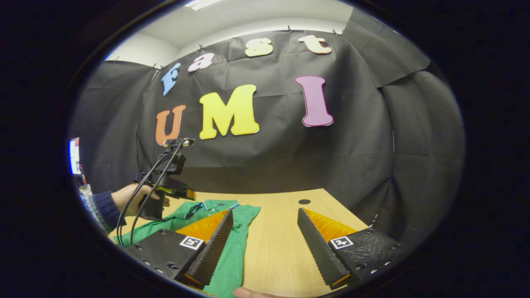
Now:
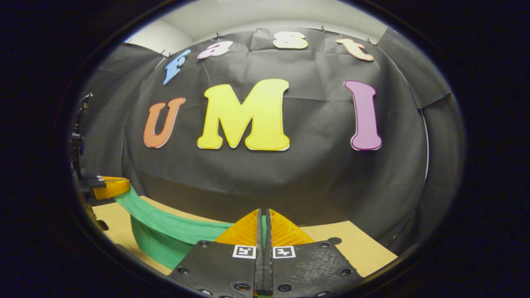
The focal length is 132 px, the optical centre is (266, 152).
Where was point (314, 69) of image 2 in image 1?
[276, 70]
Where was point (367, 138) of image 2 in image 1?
[318, 117]
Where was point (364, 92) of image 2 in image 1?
[313, 83]
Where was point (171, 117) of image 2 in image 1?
[177, 120]
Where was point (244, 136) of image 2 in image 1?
[230, 127]
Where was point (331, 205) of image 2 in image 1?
[298, 170]
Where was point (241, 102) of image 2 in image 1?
[225, 104]
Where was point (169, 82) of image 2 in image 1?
[168, 92]
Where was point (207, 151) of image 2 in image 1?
[207, 140]
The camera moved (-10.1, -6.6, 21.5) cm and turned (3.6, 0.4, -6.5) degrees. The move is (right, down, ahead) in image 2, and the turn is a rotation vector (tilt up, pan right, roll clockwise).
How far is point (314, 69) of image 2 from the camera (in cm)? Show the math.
Same point in image 1: (276, 70)
Lens distortion: too large to triangulate
Depth ≈ 44.4 cm
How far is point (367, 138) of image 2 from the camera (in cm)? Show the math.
Same point in image 1: (318, 117)
Lens distortion: too large to triangulate
Depth ≈ 35.9 cm
